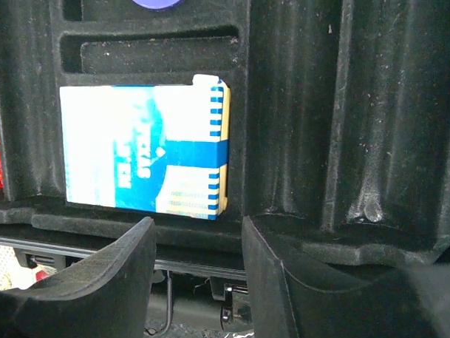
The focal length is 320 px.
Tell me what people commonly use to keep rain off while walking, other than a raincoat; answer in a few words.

An umbrella

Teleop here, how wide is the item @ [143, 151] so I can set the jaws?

6.5cm.

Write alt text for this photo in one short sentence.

A white and blue package lies in a black molded tray above two dark gripper fingers.

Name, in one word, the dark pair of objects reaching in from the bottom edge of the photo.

Gripper

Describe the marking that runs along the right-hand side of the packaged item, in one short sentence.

A column of short dark blue stripes runs along that side.

